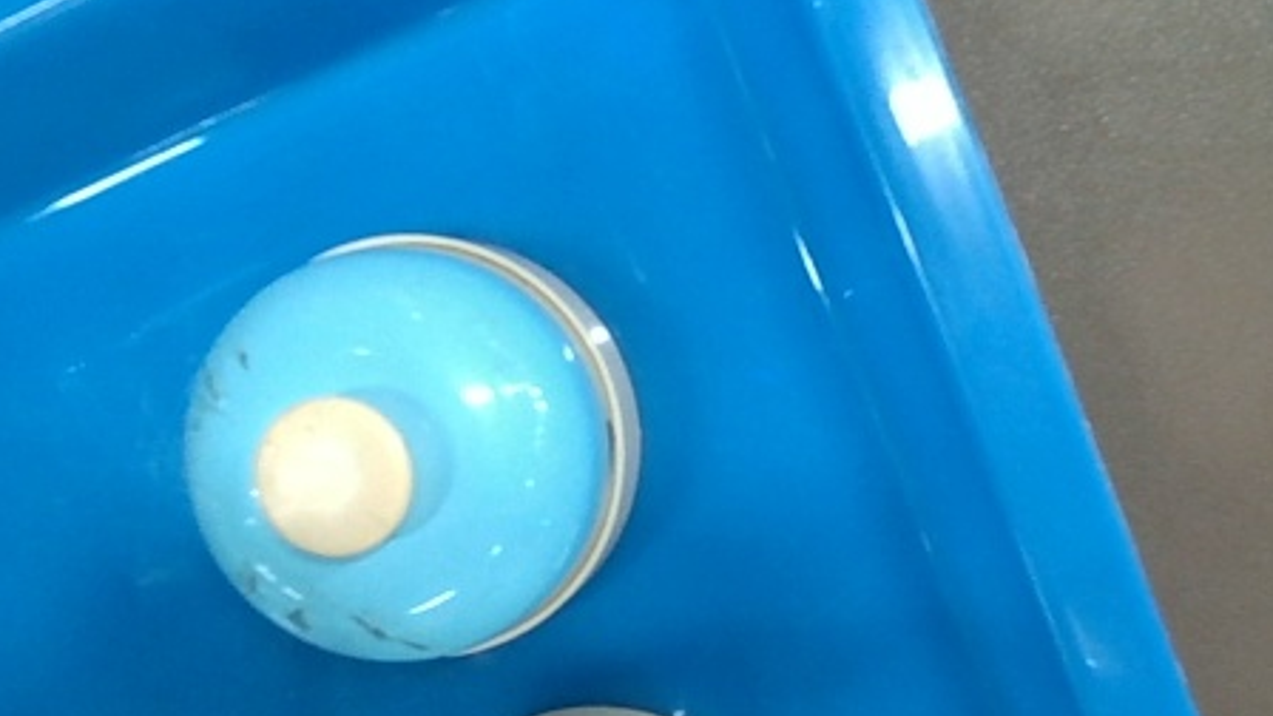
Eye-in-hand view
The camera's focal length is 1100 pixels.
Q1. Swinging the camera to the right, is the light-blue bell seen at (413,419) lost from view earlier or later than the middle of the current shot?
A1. earlier

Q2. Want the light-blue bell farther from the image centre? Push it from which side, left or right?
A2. right

